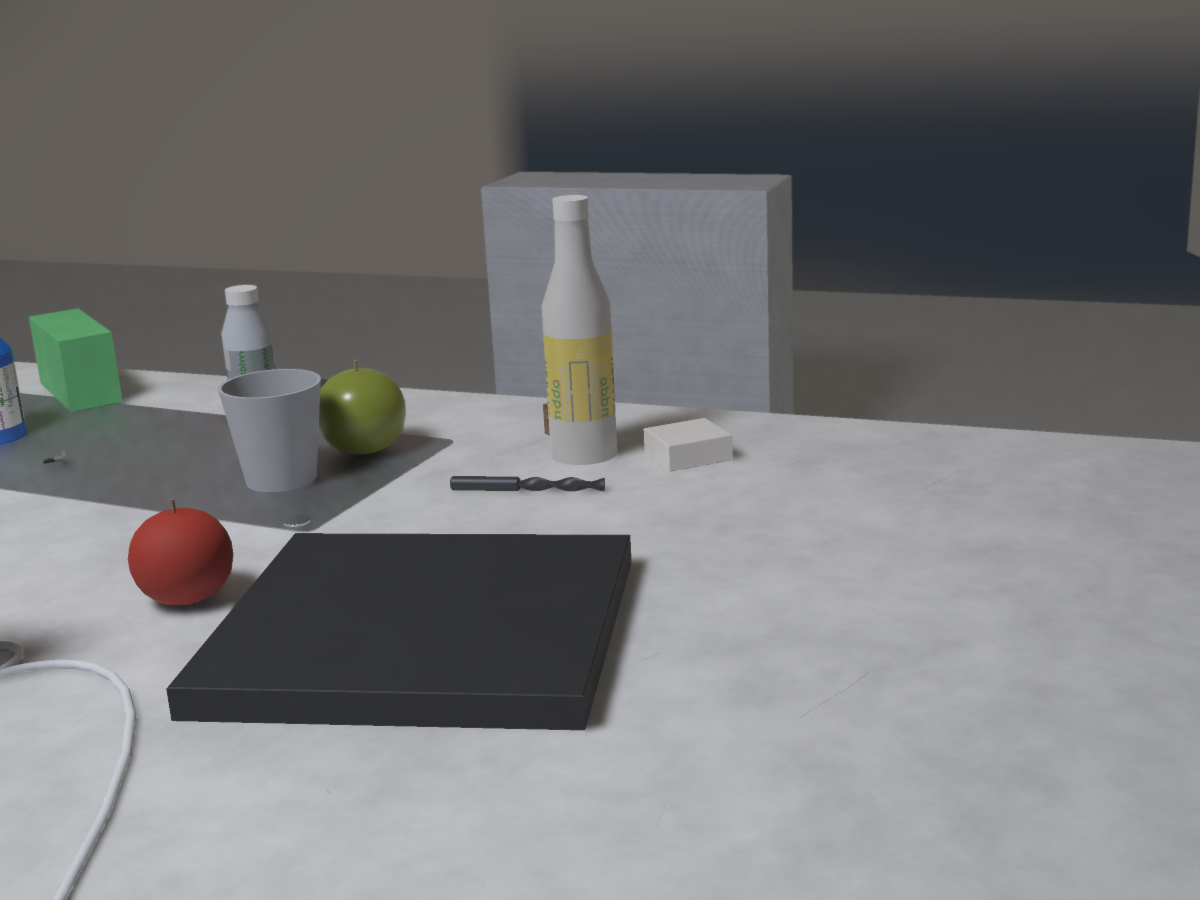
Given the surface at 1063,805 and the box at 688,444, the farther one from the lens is the box at 688,444.
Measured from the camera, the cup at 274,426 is 128.8 centimetres away.
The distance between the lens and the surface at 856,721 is 90.0 centimetres.
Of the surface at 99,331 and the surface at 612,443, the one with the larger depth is the surface at 99,331.
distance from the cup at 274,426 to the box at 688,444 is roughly 35.3 centimetres
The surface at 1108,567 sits 108.8 centimetres from the camera.
